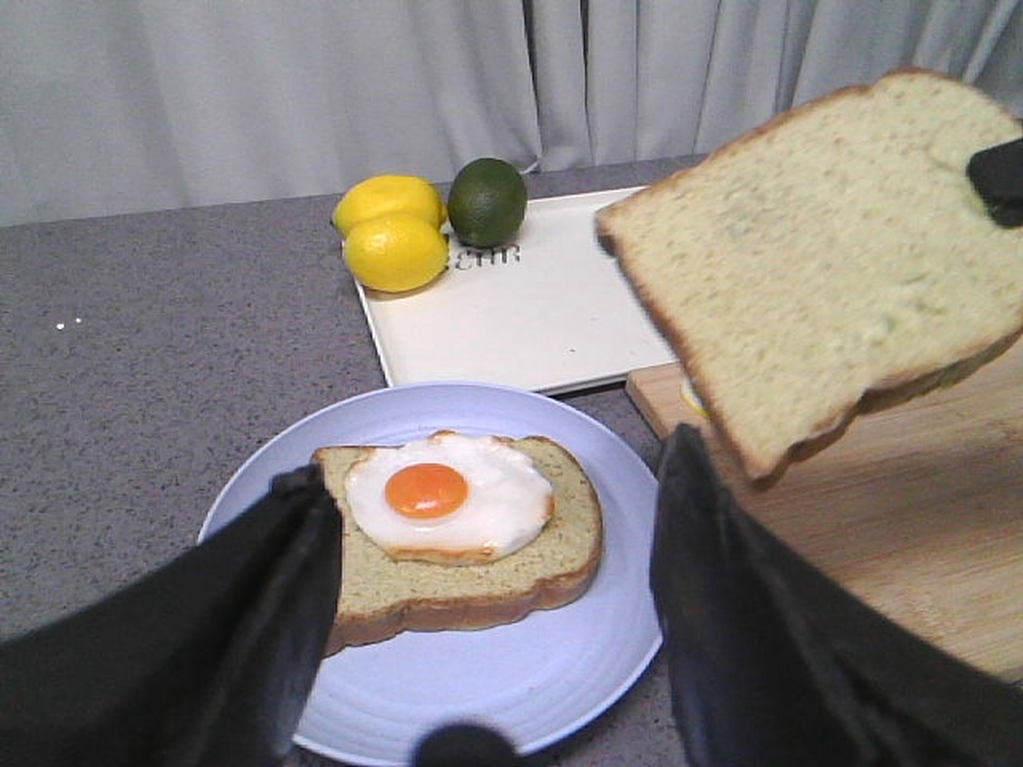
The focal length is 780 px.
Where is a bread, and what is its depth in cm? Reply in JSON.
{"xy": [825, 272], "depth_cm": 25.8}
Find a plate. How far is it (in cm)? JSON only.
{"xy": [534, 678], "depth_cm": 34.3}
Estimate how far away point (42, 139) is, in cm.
65.1
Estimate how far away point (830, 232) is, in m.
0.264
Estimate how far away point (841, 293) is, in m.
0.253
